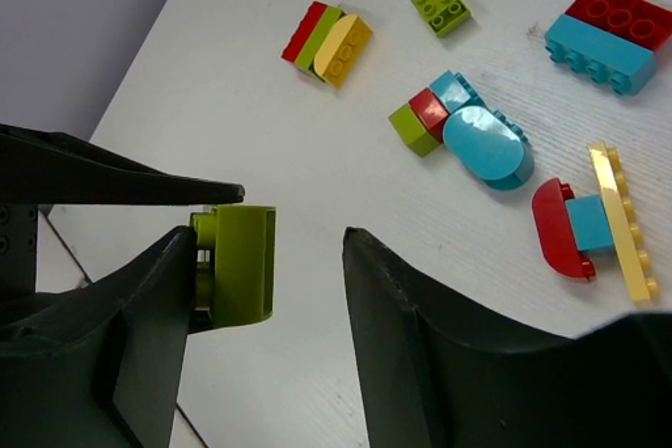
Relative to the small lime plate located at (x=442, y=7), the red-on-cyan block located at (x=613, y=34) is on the right in the image.
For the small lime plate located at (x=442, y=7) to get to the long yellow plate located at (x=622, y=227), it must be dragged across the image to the right.
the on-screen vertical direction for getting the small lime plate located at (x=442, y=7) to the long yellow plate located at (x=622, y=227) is down
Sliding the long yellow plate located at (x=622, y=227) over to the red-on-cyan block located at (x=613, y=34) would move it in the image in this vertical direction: up.
